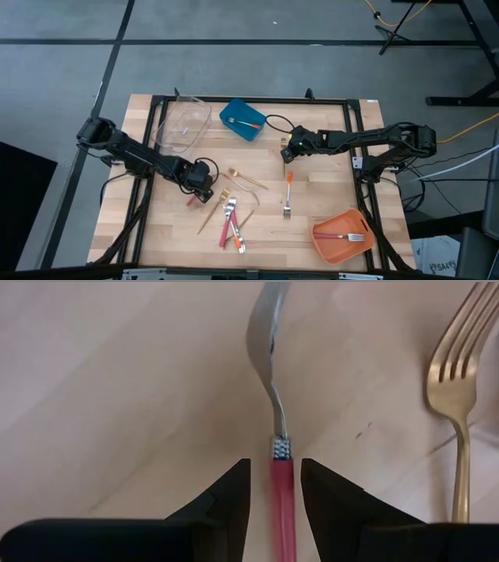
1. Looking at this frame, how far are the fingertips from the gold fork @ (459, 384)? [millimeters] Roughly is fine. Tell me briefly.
Right now, the gold fork @ (459, 384) is 103 mm from the gripper tips.
